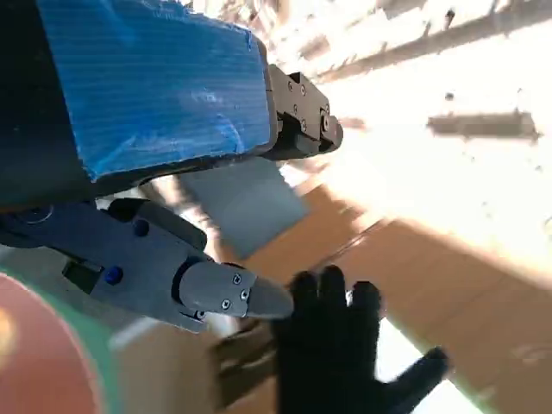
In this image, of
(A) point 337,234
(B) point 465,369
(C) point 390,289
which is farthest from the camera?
(A) point 337,234

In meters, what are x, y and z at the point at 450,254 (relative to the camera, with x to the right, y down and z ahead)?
(1.375, 0.350, 2.631)

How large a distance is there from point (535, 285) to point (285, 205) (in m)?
1.772

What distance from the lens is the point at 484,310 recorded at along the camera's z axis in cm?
209.0

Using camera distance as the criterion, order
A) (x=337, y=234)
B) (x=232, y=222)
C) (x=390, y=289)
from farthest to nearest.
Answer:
1. (x=337, y=234)
2. (x=390, y=289)
3. (x=232, y=222)

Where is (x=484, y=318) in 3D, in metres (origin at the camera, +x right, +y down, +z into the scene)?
(1.275, 0.667, 2.040)

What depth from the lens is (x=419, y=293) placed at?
2444 mm

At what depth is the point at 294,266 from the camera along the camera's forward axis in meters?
3.737

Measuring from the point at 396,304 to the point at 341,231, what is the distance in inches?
59.03

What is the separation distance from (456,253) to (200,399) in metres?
2.169

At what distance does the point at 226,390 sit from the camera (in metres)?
2.546

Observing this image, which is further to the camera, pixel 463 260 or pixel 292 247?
pixel 292 247

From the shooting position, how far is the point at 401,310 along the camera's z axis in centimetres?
240.1

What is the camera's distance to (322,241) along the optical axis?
386.2cm

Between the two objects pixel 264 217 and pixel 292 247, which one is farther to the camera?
pixel 292 247

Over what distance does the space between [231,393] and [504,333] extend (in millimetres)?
1850

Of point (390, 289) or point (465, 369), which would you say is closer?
point (465, 369)

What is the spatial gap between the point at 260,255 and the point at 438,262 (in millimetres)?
1953

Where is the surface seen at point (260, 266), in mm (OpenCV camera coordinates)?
(-158, 653, 3839)

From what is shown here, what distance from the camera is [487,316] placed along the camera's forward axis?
2.039 meters

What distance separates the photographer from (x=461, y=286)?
231.6 centimetres

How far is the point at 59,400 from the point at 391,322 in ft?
7.800

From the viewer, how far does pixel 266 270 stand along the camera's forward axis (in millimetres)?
3788
